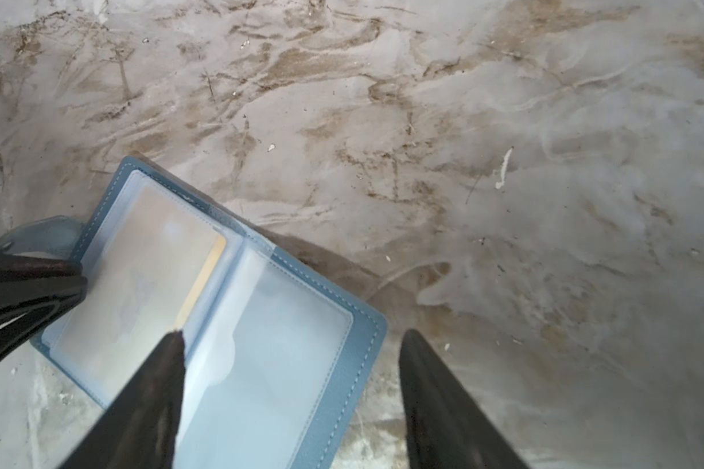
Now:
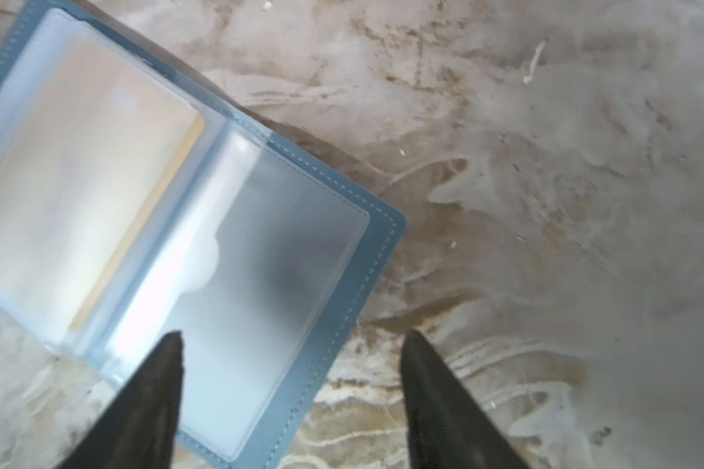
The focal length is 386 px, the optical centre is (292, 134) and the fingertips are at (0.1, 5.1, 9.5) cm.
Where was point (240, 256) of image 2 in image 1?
[252, 352]
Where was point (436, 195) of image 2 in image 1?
[424, 297]
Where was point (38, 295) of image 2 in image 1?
[110, 380]
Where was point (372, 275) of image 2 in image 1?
[363, 372]
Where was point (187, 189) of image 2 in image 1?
[215, 297]
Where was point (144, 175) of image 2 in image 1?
[184, 286]
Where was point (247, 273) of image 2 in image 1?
[258, 369]
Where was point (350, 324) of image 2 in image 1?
[349, 416]
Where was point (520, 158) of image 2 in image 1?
[503, 259]
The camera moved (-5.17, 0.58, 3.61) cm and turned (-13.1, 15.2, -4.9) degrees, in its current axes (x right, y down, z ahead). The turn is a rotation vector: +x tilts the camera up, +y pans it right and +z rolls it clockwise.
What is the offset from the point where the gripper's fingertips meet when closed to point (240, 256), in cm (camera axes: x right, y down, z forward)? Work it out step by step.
Same point in image 1: (252, 352)
Lens distortion: small
Without the rotation = (252, 352) rotated by (13.1, -15.2, 4.9) degrees = (137, 249)
Parallax in x = 137 − 240 = -103 px
Pixels from centre = 137 − 292 = -155 px
Depth = (focal length × move right − pixels from centre × move ahead) / parallax = (386 × (-5.17) − (-155) × 3.61) / (-103) = (-1995.62 − (-559.55)) / (-103) = -1436.07 / (-103) = 13.9 cm
Right of the camera ≈ -1.9 cm
Down from the camera ≈ 4.2 cm
From the fingertips = (right, down, depth) − fingertips = (-1.9, 4.2, 13.9) − (0.1, 5.1, 9.5) = (-2.0, -0.9, 4.4) cm
Between the fingers? no
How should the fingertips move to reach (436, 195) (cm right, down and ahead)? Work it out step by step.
Same point in image 1: (424, 297)
Lens distortion: small
Without the rotation = (424, 297) rotated by (13.1, -15.2, 4.9) degrees = (303, 201)
Parallax in x = 303 − 436 = -133 px
Pixels from centre = 303 − 292 = 11 px
Depth = (focal length × move right − pixels from centre × move ahead) / parallax = (386 × (-5.17) − 11 × 3.61) / (-133) = (-1995.62 − 39.71) / (-133) = -2035.33 / (-133) = 15.3 cm
Right of the camera = (x − centre x) × depth / focal length = (436 − 292) × 15.3 / 386 = 5.7 cm
Down from the camera = (y − centre y) × depth / focal length = (195 − 134) × 15.3 / 386 = 2.4 cm
From the fingertips = (right, down, depth) − fingertips = (5.7, 2.4, 15.3) − (0.1, 5.1, 9.5) = (5.6, -2.7, 5.8) cm
Between the fingers? no
